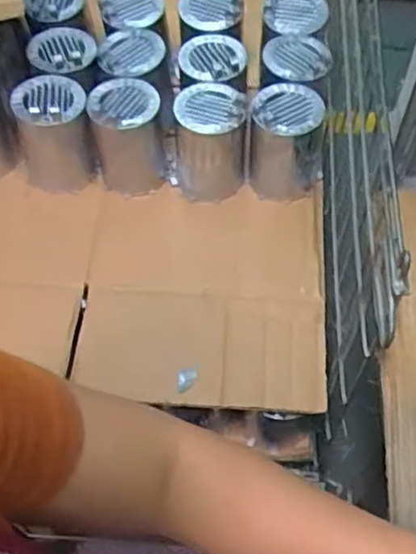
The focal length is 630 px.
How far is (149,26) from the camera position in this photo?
2.892 ft

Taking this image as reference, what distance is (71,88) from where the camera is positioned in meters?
0.81

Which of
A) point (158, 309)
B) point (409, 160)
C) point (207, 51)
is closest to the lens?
point (409, 160)

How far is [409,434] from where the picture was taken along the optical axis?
48.5cm

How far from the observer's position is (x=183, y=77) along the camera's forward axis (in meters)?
0.83

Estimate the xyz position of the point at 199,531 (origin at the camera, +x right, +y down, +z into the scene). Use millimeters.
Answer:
(-5, 166, 390)

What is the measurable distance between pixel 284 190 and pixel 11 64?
38.4 centimetres

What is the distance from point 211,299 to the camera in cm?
76.3

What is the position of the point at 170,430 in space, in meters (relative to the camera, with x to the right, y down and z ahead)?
(-0.024, 0.101, 0.403)

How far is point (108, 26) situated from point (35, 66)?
0.381 feet

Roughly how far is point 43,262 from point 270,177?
30.5 centimetres

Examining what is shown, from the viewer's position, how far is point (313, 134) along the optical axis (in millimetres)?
765

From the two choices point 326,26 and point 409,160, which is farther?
point 326,26

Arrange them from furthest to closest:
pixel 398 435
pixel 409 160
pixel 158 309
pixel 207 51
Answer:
pixel 207 51 → pixel 158 309 → pixel 409 160 → pixel 398 435

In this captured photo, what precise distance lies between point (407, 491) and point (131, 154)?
1.874 ft

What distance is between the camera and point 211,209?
83.8cm

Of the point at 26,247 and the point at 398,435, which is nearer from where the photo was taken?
the point at 398,435

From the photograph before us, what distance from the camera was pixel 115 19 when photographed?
89.0 centimetres

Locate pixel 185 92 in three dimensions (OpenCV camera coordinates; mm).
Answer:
(-26, -222, 808)

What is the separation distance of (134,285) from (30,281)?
4.94 inches

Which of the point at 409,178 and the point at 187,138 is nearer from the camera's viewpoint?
the point at 409,178

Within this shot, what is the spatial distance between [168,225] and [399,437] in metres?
0.43

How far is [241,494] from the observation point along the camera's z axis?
1.297 ft
